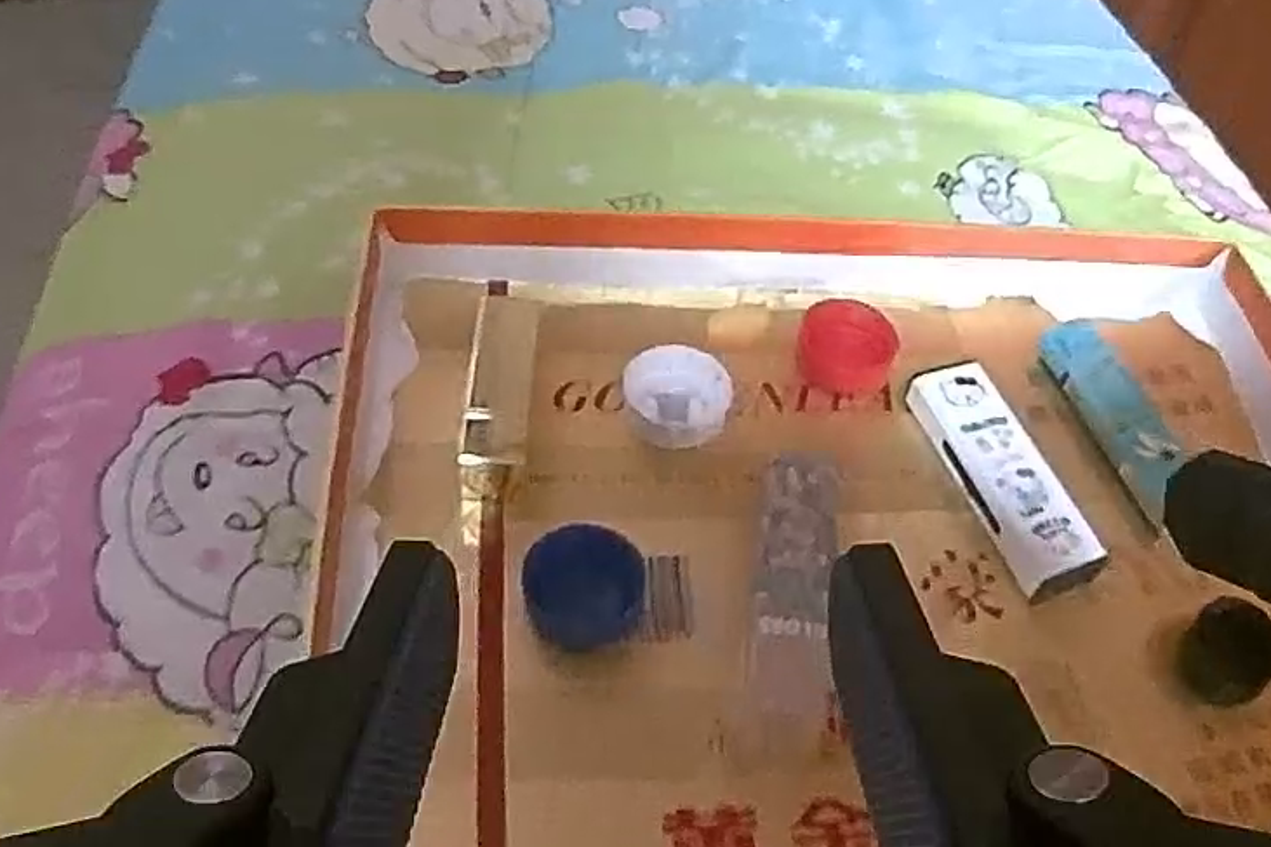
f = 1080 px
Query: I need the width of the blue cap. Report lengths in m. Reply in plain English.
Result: About 0.029 m, judging by the image.
